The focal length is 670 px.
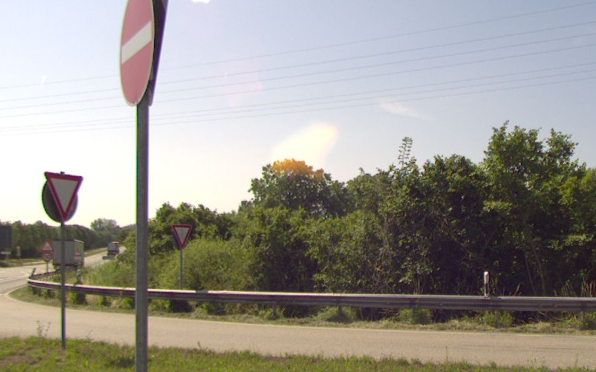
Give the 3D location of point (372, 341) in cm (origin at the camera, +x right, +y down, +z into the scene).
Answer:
(143, 289, 1269)

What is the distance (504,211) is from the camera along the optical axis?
68.1ft

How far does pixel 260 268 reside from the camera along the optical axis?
92.4 ft

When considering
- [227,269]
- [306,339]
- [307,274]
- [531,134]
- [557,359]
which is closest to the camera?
[557,359]

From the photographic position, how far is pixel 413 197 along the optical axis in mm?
21585

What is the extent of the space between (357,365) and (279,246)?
60.2 feet

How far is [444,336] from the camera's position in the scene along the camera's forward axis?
13.7 meters

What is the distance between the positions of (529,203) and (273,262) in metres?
11.6

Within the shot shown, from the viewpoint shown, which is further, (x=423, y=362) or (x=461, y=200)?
(x=461, y=200)

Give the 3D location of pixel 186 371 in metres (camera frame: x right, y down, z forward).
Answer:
(-1.38, 2.21, 8.18)

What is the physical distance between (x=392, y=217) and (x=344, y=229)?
427 centimetres

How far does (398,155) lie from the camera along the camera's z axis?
72.0ft

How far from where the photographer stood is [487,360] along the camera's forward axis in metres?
10.2

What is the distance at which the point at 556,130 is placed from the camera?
69.4ft

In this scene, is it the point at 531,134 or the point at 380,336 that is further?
the point at 531,134

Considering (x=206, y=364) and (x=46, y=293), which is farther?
(x=46, y=293)

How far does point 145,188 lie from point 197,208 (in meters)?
52.1

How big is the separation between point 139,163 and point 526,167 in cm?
1817

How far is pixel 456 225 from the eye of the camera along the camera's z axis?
23.6 metres

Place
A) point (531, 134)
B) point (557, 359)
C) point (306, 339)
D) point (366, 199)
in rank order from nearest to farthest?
point (557, 359)
point (306, 339)
point (531, 134)
point (366, 199)

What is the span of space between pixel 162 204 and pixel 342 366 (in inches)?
1926

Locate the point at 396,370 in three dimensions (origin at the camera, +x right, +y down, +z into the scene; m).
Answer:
(1.25, 2.25, 8.24)

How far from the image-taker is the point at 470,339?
12.9 meters
